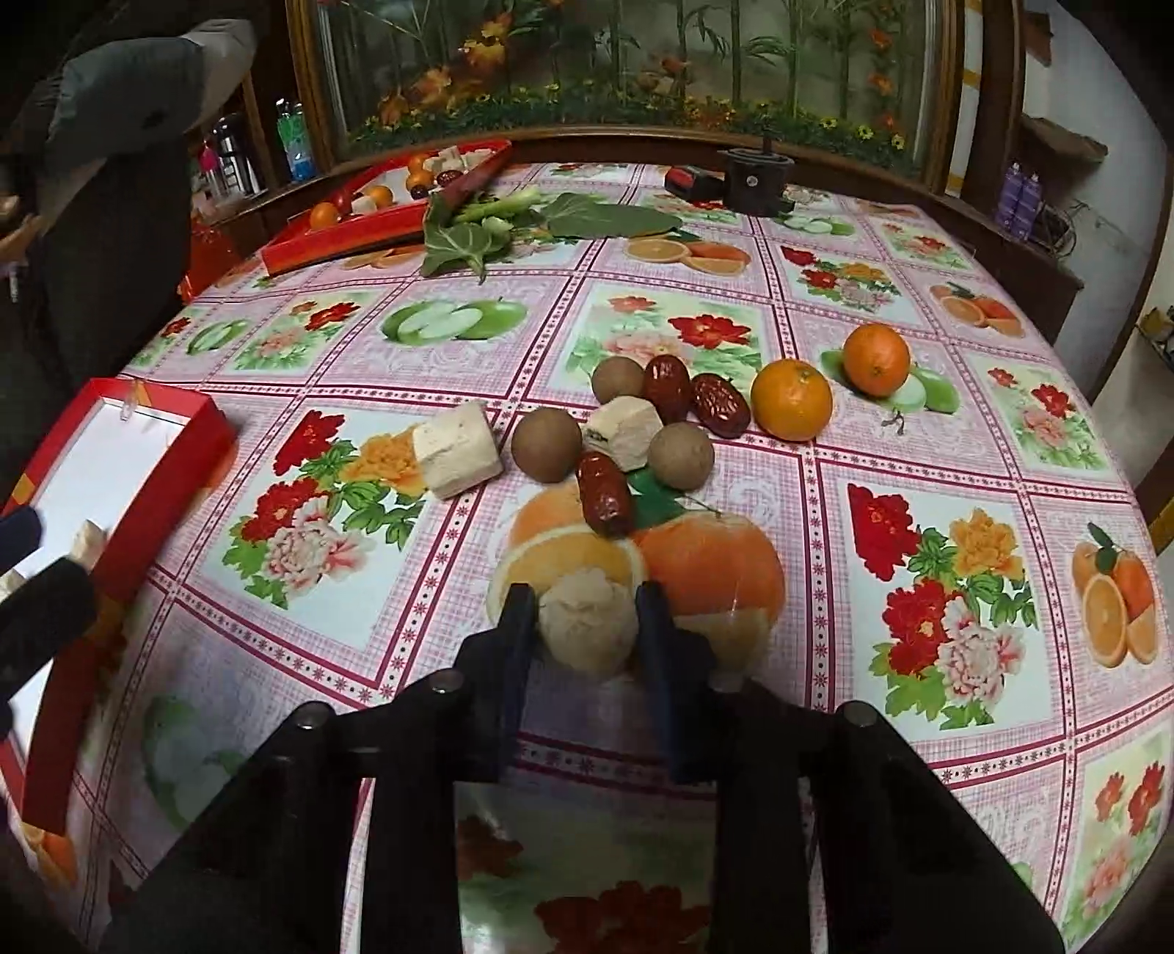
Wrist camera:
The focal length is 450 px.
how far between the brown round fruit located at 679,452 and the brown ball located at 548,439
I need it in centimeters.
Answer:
4.2 cm
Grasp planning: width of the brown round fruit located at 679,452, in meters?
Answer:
0.022 m
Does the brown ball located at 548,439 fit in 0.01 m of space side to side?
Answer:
no
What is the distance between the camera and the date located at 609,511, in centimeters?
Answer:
13.6 cm
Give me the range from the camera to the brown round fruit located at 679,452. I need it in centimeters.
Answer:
14.2 cm
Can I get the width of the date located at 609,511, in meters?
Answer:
0.016 m
